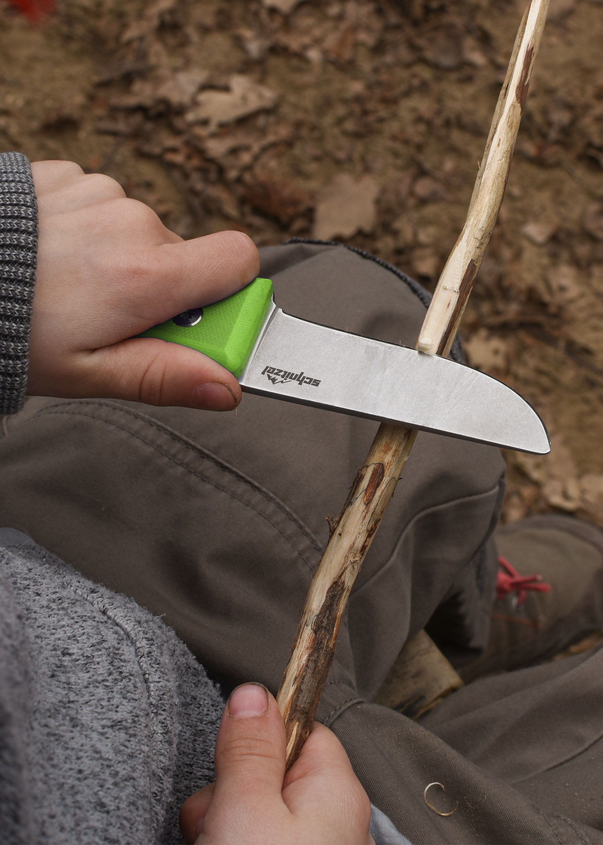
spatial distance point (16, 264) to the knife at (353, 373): 10.4 centimeters.
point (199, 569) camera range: 25.7 centimeters.
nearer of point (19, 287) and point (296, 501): Point (19, 287).
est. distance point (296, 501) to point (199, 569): 4.2 centimeters.
